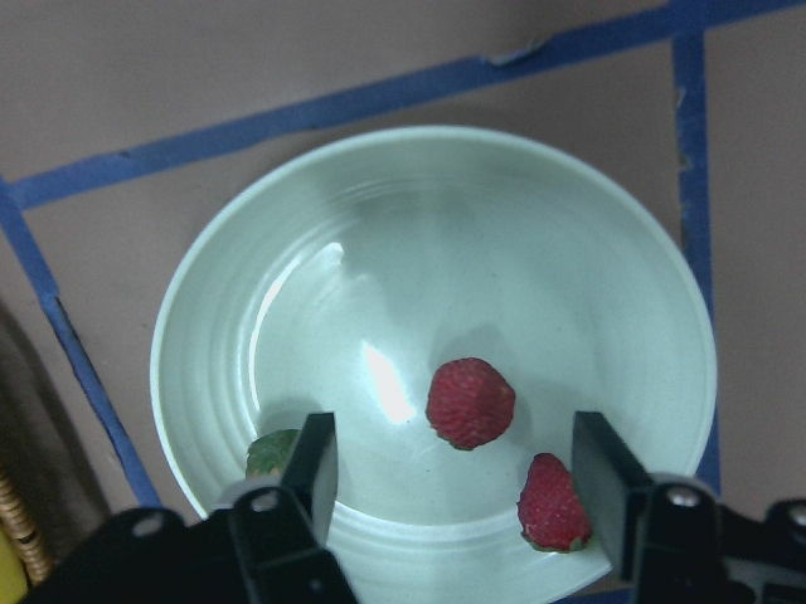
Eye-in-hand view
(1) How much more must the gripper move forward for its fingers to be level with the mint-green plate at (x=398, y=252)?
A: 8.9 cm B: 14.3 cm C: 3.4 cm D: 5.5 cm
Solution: D
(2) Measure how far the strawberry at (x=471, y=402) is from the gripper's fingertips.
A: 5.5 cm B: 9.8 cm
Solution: A
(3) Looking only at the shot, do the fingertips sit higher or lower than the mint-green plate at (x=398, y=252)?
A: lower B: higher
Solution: A
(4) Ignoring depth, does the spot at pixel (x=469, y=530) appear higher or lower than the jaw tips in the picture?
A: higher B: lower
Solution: B
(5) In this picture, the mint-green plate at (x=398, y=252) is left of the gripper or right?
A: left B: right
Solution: A
